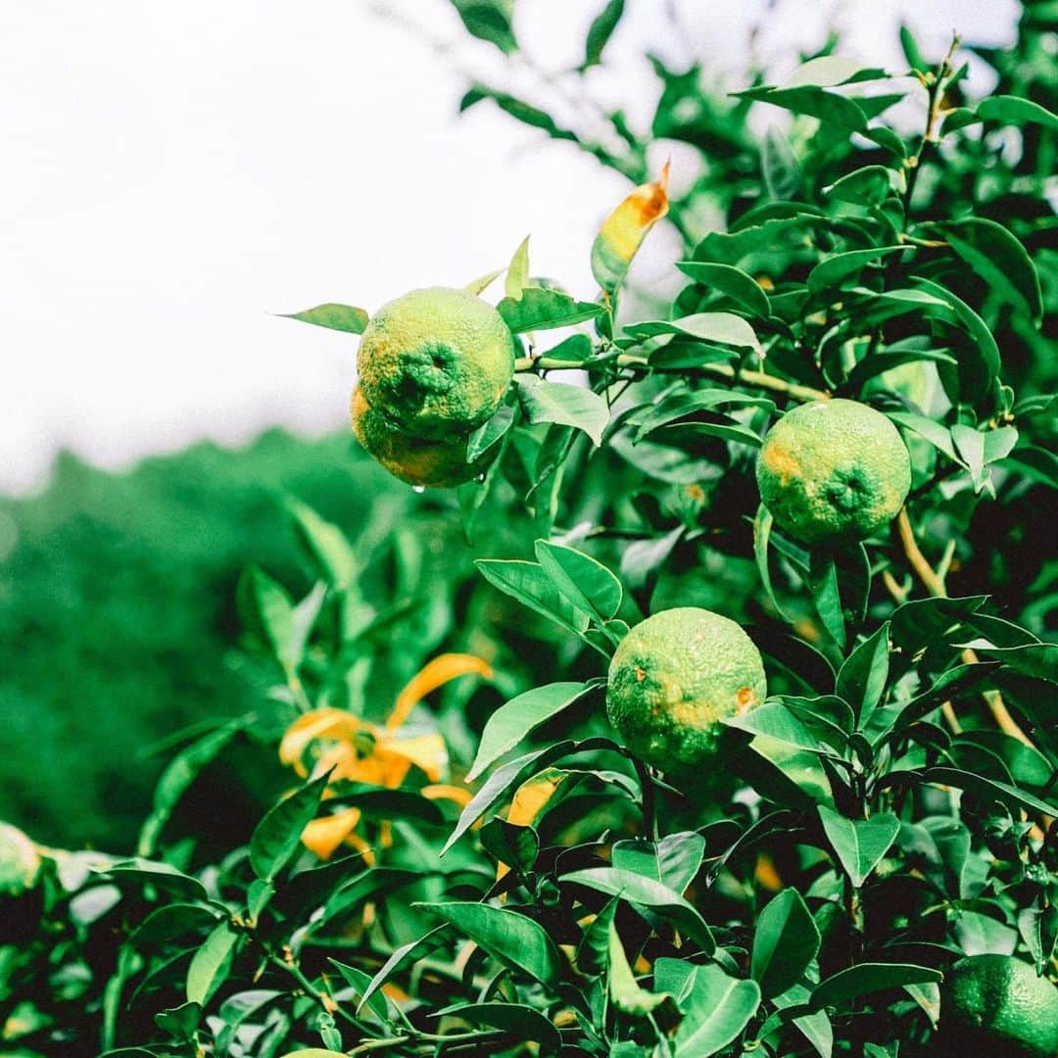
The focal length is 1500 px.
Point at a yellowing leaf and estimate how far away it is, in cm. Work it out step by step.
Location: (627, 232)
Edge pixels: (597, 281), (668, 163)
Size in pixels = sqrt((668 - 597)^2 + (281 - 163)^2) = 138 px
Real size ≈ 5.9 cm
Distance = focal length * real size / size in pixels = 1500 * 5.9 / 138 = 64.1 cm
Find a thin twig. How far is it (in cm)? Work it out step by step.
Location: (968, 652)
Edge pixels: (898, 515), (1032, 748)
Size in pixels = sqrt((1032 - 898)^2 + (748 - 515)^2) = 269 px
Real size ≈ 12.3 cm
Distance = focal length * real size / size in pixels = 1500 * 12.3 / 269 = 68.6 cm
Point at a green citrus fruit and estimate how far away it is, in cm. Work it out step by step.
Location: (683, 685)
Edge pixels: (632, 748), (733, 621)
Size in pixels = sqrt((733 - 632)^2 + (748 - 621)^2) = 162 px
Real size ≈ 6.1 cm
Distance = focal length * real size / size in pixels = 1500 * 6.1 / 162 = 56.5 cm
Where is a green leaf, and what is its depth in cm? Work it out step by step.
Location: (647, 899)
Edge pixels: (573, 871), (715, 941)
Size in pixels = sqrt((715 - 573)^2 + (941 - 871)^2) = 158 px
Real size ≈ 5.6 cm
Distance = focal length * real size / size in pixels = 1500 * 5.6 / 158 = 53.2 cm
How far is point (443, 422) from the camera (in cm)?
59.9
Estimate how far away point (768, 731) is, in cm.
54.1
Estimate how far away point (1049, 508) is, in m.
0.738
